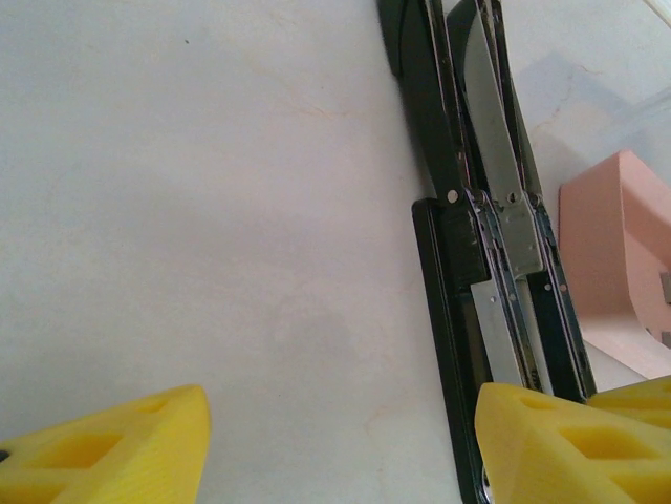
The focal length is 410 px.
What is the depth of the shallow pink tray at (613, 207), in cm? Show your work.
Actual span ≈ 12.9 cm
Opposite edges: (615, 154), (615, 357)
Span in the image = 357 − 154 = 203 px
Distance = focal length × actual span / span in the image = 410 × 12.9 / 203 = 26.1 cm
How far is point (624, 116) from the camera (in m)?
0.409
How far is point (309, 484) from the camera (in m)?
0.144
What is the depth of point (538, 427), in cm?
6.9
